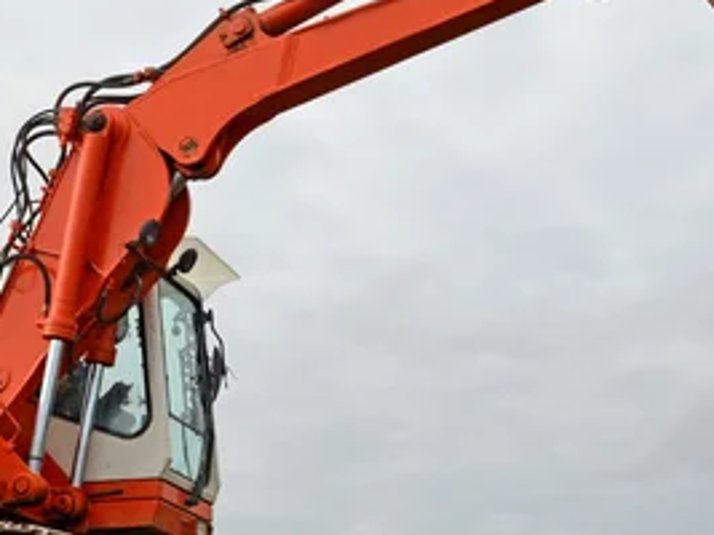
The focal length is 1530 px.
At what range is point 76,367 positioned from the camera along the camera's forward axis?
7681 millimetres

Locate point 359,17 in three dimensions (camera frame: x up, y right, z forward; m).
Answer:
(1.24, 0.01, 7.67)

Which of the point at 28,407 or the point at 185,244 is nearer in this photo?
the point at 28,407

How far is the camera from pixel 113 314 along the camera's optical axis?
300 inches

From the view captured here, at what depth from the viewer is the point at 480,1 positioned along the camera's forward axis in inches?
295

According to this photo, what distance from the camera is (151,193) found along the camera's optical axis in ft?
25.1

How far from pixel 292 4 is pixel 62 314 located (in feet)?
6.50

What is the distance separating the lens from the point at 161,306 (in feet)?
27.4

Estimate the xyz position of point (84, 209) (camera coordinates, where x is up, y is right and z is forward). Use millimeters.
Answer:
(282, -1342, 7579)

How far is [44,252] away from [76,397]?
0.76 m

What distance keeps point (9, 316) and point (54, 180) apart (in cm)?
76

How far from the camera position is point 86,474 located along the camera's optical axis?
775 centimetres

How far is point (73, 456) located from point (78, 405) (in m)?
0.26

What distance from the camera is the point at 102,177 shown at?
7.71 metres

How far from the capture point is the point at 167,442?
7.89m

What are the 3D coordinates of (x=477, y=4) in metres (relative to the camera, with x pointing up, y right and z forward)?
(1.28, 0.58, 7.50)

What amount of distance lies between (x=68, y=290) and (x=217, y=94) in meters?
1.26

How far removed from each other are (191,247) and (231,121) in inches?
46.9

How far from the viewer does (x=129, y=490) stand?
7.72 meters
